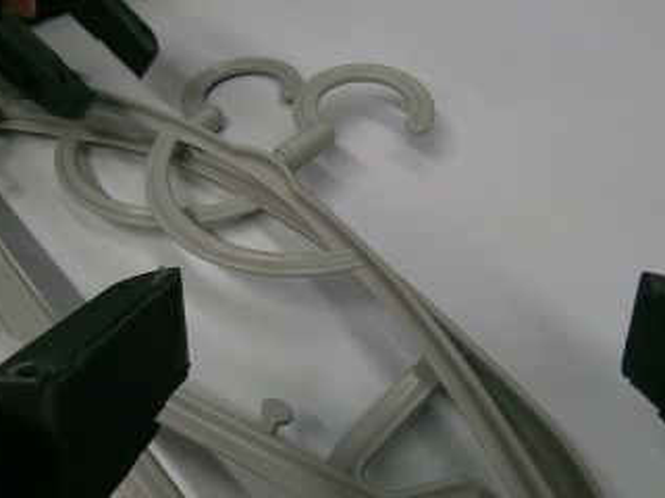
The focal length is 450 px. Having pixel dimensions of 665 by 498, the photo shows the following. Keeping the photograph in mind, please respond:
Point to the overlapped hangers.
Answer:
[262,208]

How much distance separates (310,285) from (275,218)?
0.04 meters

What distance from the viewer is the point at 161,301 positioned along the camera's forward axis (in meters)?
0.08

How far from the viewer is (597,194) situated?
0.628 ft

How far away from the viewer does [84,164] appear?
9.01 inches

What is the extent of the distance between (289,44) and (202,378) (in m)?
0.22

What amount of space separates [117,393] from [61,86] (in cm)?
16.9

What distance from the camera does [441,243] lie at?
0.600 ft

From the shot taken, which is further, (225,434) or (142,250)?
(142,250)

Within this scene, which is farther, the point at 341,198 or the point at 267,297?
the point at 341,198

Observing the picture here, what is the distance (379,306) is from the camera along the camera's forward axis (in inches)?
6.60

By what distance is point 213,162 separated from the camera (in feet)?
0.68

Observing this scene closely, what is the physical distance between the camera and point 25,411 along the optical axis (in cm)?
5.6

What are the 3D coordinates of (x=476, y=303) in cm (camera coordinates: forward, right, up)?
(16.5, 5.4, -2.0)

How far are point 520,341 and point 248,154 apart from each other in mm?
132

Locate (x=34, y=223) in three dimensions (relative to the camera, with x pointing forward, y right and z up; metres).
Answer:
(0.209, -0.133, 0.012)

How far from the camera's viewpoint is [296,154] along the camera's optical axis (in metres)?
0.20
